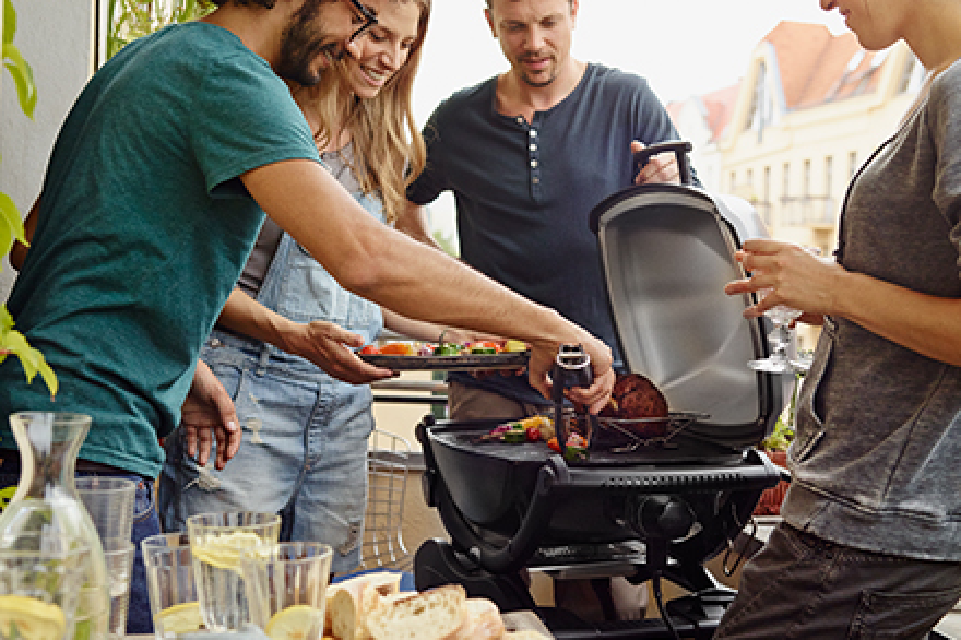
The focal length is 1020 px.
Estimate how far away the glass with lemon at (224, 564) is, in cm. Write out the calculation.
Edge pixels: (233, 511), (233, 630)
True span ≈ 10.2 cm
Apparent span = 630 - 511 = 119 px
Distance = focal length · true span / apparent span = 1020 · 10.2 / 119 = 87.4 cm
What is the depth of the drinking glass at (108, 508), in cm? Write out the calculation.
Edge pixels: (105, 476), (105, 550)
True span ≈ 6.9 cm
Apparent span = 550 - 476 = 74 px
Distance = focal length · true span / apparent span = 1020 · 6.9 / 74 = 95.1 cm
